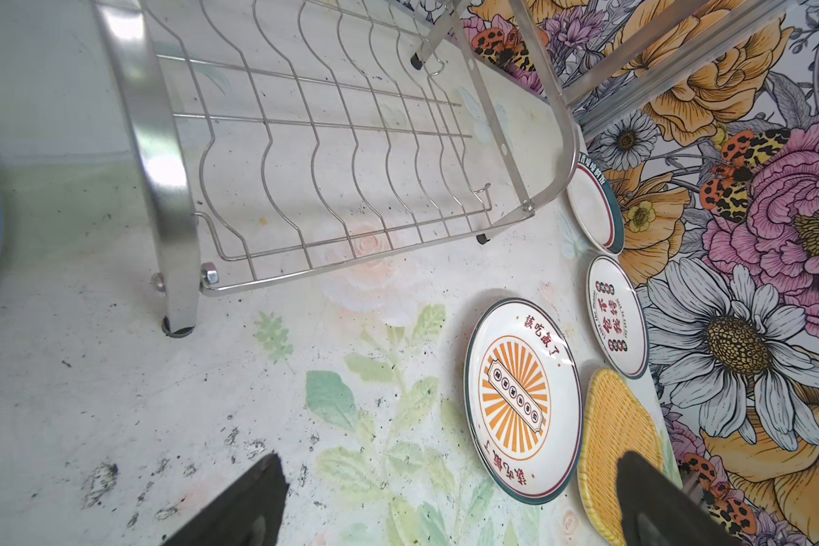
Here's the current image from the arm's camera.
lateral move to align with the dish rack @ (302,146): Left: 13.4 centimeters
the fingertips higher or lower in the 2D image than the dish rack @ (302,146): Lower
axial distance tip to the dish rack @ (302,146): 25.5 centimeters
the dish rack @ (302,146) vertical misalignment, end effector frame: Up: 5.3 centimeters
